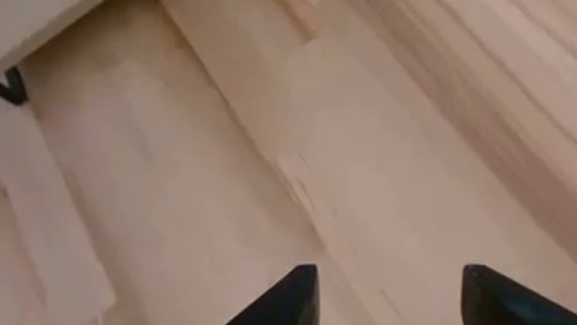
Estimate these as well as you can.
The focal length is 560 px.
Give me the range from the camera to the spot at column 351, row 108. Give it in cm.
Estimated at 38.3 centimeters.
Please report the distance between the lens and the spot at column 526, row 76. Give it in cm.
34.9 centimeters from the camera.
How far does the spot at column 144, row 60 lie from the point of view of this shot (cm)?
That's 46.4 centimeters.
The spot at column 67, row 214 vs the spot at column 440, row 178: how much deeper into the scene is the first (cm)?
Close to 8.8 centimeters.
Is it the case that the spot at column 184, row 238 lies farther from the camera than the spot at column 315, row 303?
yep
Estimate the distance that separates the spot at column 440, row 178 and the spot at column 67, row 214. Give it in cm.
Around 27.6 centimeters.
